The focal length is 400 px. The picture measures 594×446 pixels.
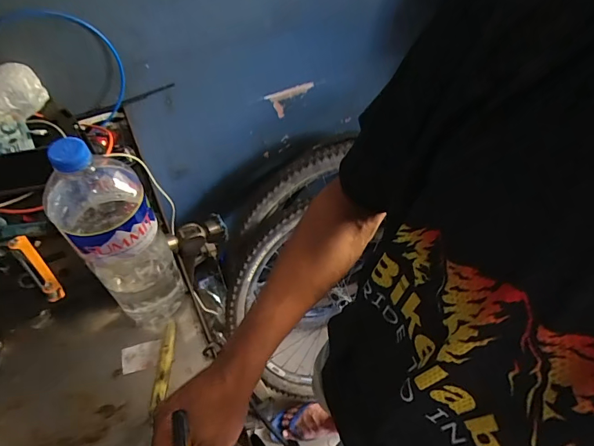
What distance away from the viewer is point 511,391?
23.9cm

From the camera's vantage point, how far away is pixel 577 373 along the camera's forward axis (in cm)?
20.0

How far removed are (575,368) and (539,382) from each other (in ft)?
0.09

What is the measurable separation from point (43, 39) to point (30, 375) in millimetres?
537

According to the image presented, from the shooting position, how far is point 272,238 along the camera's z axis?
1054 millimetres

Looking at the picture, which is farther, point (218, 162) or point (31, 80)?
point (218, 162)

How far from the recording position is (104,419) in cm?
50.1

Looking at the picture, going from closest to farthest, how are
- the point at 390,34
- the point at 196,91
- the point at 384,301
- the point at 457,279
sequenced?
the point at 457,279
the point at 384,301
the point at 196,91
the point at 390,34

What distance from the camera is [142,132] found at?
875 millimetres

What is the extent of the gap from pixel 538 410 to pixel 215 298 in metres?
1.03

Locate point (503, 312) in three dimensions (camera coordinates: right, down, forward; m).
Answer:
(0.112, 0.048, 0.215)

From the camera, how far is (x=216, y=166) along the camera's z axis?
1061mm

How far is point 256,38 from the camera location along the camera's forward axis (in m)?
0.79

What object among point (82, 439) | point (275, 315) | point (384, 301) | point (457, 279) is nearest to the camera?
point (457, 279)

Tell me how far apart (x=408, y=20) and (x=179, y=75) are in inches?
21.98

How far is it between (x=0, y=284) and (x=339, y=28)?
31.60 inches

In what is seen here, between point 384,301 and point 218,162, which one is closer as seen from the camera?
point 384,301

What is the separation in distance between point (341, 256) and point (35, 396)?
17.01 inches

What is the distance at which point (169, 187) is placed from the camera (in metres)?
1.04

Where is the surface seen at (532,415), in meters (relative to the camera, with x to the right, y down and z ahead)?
(0.134, 0.110, 0.227)

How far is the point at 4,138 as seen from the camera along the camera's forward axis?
2.119ft

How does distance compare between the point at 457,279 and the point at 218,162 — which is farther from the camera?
the point at 218,162

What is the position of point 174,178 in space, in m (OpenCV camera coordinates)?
(-0.316, -0.114, 1.027)
